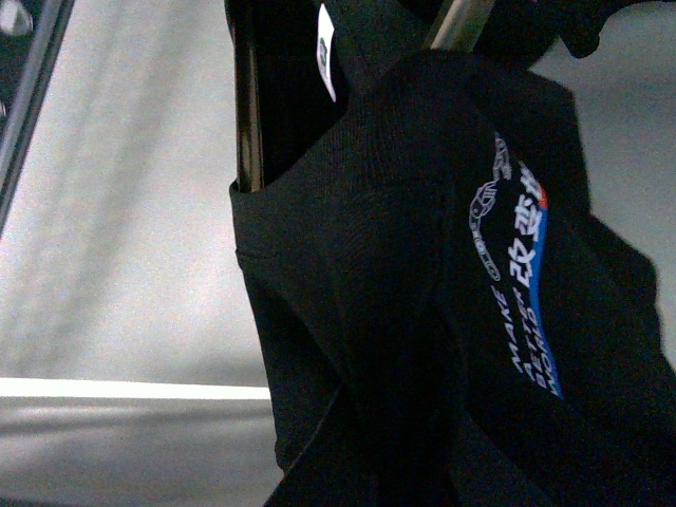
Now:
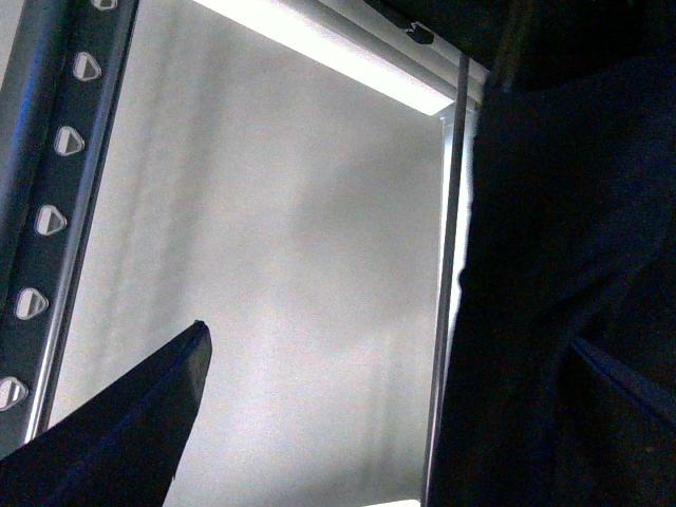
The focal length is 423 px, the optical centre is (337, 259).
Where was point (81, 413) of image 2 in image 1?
on the gripper
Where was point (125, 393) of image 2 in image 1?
on the gripper
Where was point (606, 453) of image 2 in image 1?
on the gripper
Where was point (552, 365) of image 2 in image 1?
on the gripper
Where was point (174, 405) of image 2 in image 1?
on the gripper
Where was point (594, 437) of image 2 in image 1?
on the gripper
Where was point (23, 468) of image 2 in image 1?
on the gripper
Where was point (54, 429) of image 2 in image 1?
on the gripper
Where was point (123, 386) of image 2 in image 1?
on the gripper
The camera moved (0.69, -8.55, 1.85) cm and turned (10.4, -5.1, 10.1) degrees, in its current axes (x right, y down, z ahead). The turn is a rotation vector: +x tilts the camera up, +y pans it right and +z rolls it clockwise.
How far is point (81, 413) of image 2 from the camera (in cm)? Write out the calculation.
Same point in image 1: it moves with the camera, so can't triangulate
Depth by eye ≈ 6.7 cm
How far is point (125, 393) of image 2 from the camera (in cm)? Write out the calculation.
Same point in image 1: it moves with the camera, so can't triangulate
Depth by eye ≈ 7.2 cm
